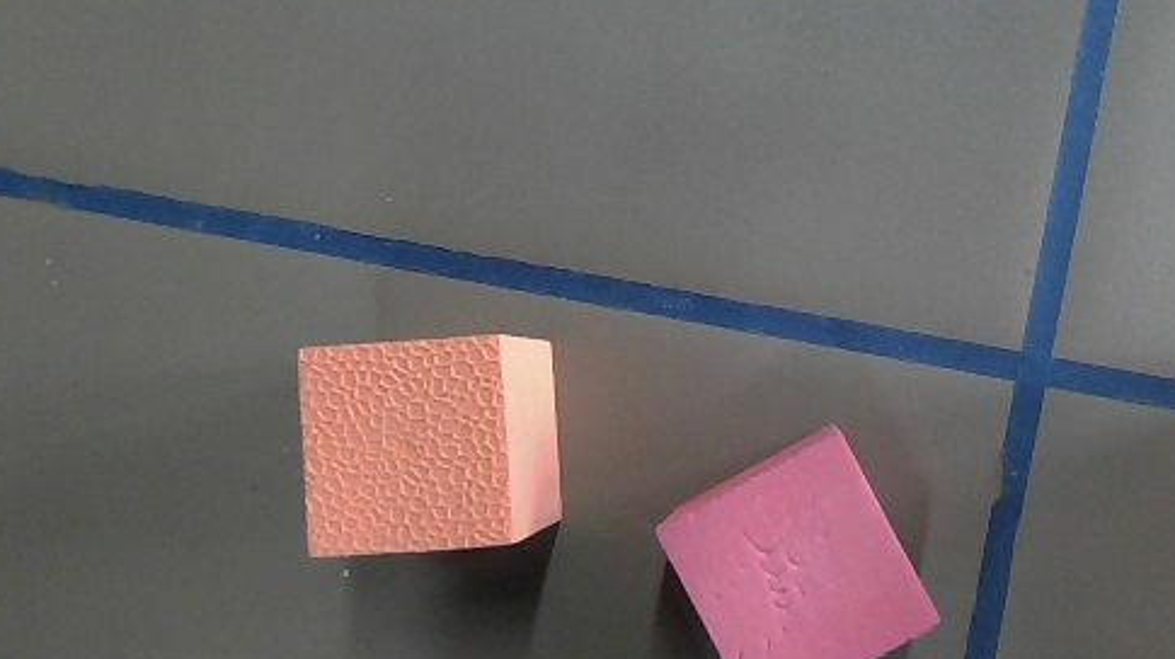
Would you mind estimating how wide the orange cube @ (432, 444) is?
0.078 m

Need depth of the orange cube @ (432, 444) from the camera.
0.318 m

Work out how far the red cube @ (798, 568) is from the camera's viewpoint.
0.315 m

